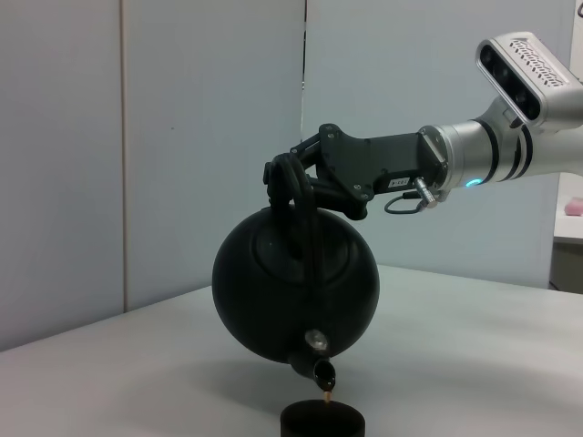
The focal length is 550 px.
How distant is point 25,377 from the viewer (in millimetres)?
455

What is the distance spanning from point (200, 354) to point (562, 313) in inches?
17.13

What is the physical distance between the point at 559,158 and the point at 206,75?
1.456ft

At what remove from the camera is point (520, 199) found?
804 millimetres

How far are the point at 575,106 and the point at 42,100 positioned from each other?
44.7 cm

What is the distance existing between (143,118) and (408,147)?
13.04 inches

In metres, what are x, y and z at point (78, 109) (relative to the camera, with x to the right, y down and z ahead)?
(-0.206, -0.111, 0.557)

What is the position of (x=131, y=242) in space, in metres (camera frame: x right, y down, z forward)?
(-0.175, 0.025, 0.632)

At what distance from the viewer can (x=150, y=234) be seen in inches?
25.87

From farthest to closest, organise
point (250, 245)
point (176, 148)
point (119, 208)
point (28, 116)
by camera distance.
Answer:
point (176, 148)
point (119, 208)
point (28, 116)
point (250, 245)

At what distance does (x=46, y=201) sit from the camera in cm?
53.6

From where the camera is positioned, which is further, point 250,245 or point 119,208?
point 119,208

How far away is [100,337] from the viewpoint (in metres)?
0.551

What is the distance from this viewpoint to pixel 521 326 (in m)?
0.615

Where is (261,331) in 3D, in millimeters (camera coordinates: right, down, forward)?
(-15, 73, 365)

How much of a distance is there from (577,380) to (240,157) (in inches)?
19.80

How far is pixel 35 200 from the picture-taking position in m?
0.525

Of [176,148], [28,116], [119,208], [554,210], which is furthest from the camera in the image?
[554,210]

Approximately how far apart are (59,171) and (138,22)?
0.631 ft

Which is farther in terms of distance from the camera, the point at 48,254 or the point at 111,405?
the point at 48,254

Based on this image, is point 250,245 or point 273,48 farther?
point 273,48

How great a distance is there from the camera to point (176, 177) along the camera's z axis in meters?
0.685

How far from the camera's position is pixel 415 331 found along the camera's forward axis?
1.925ft
